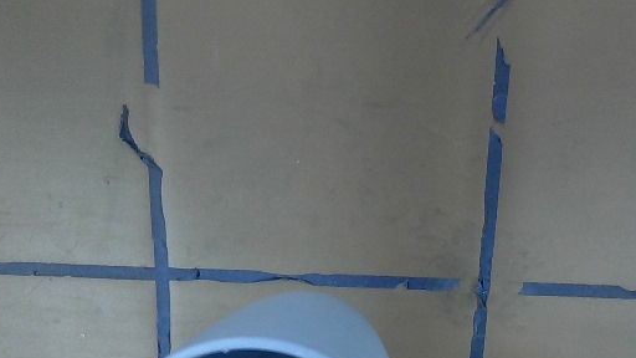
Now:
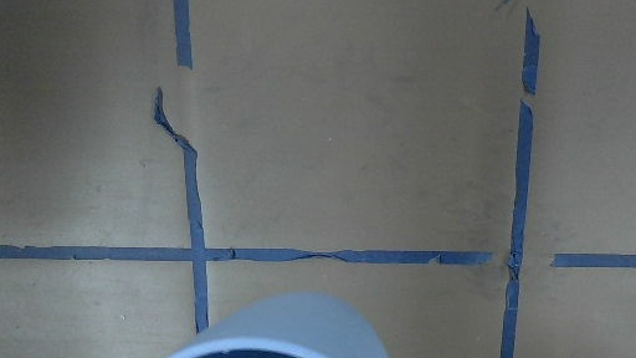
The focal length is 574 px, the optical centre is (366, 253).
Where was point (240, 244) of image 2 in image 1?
[204, 264]
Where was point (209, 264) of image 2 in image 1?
[172, 283]
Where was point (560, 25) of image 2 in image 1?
[531, 55]
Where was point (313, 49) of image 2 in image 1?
[283, 70]
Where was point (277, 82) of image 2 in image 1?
[245, 103]
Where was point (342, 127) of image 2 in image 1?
[310, 149]
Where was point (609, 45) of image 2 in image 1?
[579, 76]
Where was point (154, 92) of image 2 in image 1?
[120, 109]
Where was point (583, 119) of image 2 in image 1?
[552, 149]
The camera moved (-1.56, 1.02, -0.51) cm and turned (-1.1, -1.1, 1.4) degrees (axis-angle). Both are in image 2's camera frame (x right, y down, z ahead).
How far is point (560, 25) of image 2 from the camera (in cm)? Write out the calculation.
In image 1: (531, 55)
Lens distortion: small
With the camera's turn undone = (531, 55) rotated by (1.1, 1.1, -1.4) degrees = (539, 37)
Parallax in x = 539 - 560 = -21 px
Pixels from centre = 539 - 366 = 173 px
Depth = (focal length × move right - pixels from centre × move ahead) / parallax = (574 × (-1.56) - 173 × (-0.51)) / (-21) = (-895.44 - (-88.23)) / (-21) = -807.21 / (-21) = 38.4 cm
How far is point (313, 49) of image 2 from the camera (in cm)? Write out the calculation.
In image 1: (283, 70)
Lens distortion: small
With the camera's turn undone = (283, 70) rotated by (1.1, 1.1, -1.4) degrees = (289, 60)
Parallax in x = 289 - 313 = -24 px
Pixels from centre = 289 - 366 = -77 px
Depth = (focal length × move right - pixels from centre × move ahead) / parallax = (574 × (-1.56) - (-77) × (-0.51)) / (-24) = (-895.44 - 39.27) / (-24) = -934.71 / (-24) = 38.9 cm
